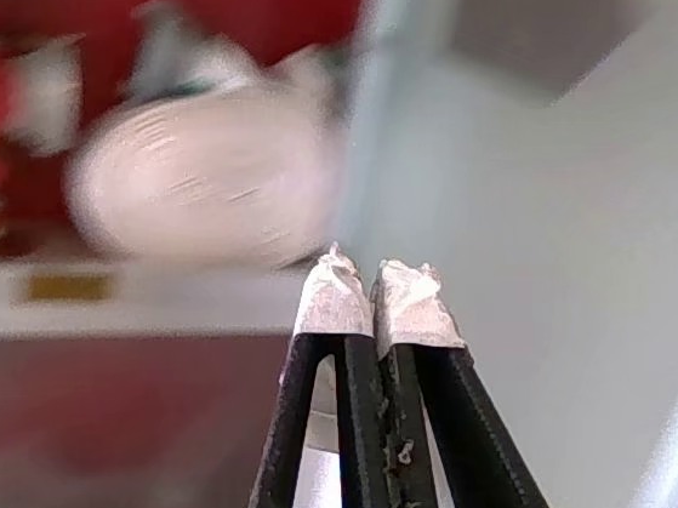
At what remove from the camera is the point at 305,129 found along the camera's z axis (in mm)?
863

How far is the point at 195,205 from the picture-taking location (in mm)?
851

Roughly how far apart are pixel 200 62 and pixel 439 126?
28.0 centimetres

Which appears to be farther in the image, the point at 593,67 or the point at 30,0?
the point at 30,0

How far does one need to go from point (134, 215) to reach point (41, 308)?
13.4 cm

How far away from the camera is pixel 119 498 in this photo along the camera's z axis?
92.4 cm

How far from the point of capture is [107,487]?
908mm

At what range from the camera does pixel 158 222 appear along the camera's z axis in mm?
835

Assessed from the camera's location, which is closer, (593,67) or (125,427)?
(593,67)

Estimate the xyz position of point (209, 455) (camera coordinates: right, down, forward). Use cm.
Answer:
(-15.9, 24.8, 95.2)

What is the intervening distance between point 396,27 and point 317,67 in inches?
5.49

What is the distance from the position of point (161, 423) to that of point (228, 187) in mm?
287

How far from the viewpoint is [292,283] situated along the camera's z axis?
88.1 cm

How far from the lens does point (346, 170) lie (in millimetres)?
859

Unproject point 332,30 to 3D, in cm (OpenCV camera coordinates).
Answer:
(-0.8, -25.9, 94.4)

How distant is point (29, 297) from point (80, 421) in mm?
168

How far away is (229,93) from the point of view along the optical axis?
2.724 feet

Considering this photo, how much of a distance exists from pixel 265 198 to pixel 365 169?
0.119 m

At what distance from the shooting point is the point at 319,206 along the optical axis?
0.901 meters

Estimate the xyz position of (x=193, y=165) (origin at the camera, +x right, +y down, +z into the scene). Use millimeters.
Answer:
(-153, -92, 836)

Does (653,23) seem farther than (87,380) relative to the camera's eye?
No
